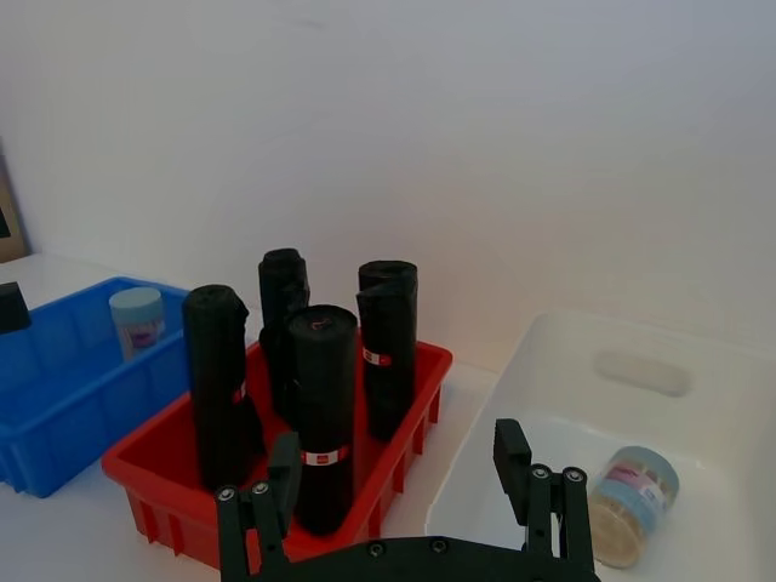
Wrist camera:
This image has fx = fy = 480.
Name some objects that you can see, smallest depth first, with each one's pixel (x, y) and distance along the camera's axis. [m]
black plastic bag roll: [323, 338], 0.279 m
jar with blue lid: [638, 488], 0.324 m
red plastic basket: [155, 464], 0.340 m
black plastic bag roll: [228, 428], 0.345 m
black plastic bag roll: [387, 297], 0.363 m
black plastic bag roll: [284, 289], 0.393 m
white plastic bin: [582, 388], 0.436 m
blue plastic basket: [68, 394], 0.476 m
jar with blue lid: [137, 313], 0.479 m

